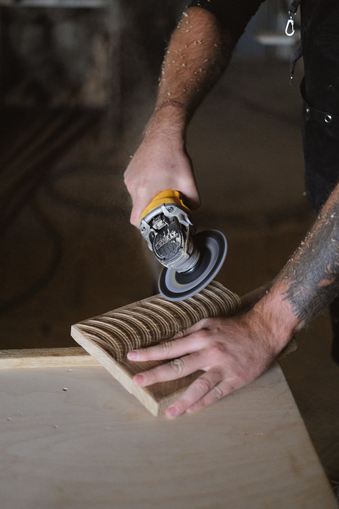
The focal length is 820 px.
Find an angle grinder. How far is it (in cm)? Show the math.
Location: (180, 246)
Opposite edges: (158, 194), (200, 290)
Apparent span = √((200 - 158)² + (290 - 194)²) = 105 px
Physical span ≈ 12.6 cm
Depth = focal length × physical span / apparent span = 820 × 12.6 / 105 = 98.4 cm
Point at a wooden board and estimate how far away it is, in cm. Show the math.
Location: (148, 333)
Opposite edges: (99, 362), (235, 294)
Apparent span = √((235 - 99)² + (362 - 294)²) = 152 px
Physical span ≈ 18.0 cm
Depth = focal length × physical span / apparent span = 820 × 18.0 / 152 = 97.1 cm
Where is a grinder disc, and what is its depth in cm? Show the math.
Location: (200, 271)
Opposite edges: (167, 298), (224, 236)
Apparent span = √((224 - 167)² + (298 - 236)²) = 84 px
Physical span ≈ 10.5 cm
Depth = focal length × physical span / apparent span = 820 × 10.5 / 84 = 102.5 cm
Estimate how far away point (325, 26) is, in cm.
107.6
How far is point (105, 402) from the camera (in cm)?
90.6
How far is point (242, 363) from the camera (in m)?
0.91
